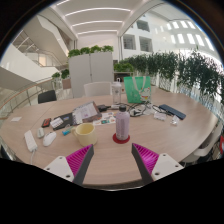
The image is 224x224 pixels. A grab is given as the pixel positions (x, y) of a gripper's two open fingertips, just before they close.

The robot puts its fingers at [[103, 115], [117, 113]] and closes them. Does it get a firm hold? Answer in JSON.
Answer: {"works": false, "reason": "misses"}

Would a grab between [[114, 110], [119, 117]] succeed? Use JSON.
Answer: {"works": false, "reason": "misses"}

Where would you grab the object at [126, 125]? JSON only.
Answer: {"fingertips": [[115, 112], [128, 110]]}

